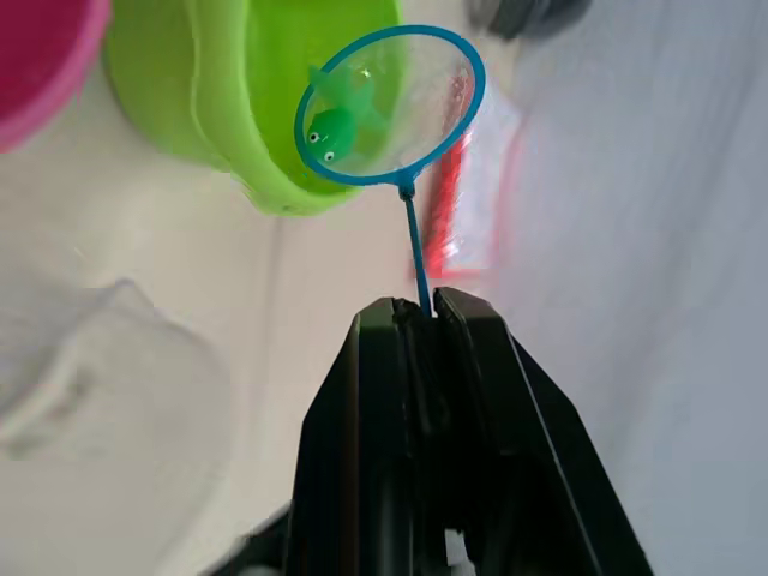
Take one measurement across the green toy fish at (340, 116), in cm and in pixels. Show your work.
True span ≈ 2.6 cm
Edge pixels: (316, 115), (382, 118)
Span in the image = √((382 − 316)² + (118 − 115)²) = 66 px
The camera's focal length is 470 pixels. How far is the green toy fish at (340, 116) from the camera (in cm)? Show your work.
Depth = focal length × true span / span in the image = 470 × 2.6 / 66 = 18.5 cm
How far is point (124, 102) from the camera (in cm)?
20.9
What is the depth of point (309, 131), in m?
0.190
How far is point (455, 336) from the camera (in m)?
0.071
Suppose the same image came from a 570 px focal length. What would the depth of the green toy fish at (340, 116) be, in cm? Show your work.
Depth = focal length × true span / span in the image = 570 × 2.6 / 66 = 22.5 cm
